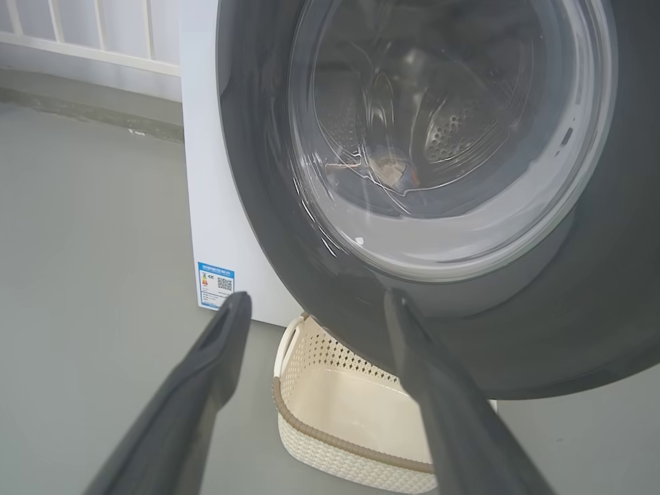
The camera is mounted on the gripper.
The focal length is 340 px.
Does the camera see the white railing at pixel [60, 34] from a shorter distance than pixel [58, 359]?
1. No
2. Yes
1. No
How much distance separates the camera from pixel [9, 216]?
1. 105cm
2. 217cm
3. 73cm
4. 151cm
3. 73cm
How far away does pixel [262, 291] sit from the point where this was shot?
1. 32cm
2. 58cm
2. 58cm
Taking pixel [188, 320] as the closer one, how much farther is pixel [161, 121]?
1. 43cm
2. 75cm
1. 43cm
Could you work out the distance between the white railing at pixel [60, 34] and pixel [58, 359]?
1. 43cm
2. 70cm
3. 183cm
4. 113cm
4. 113cm
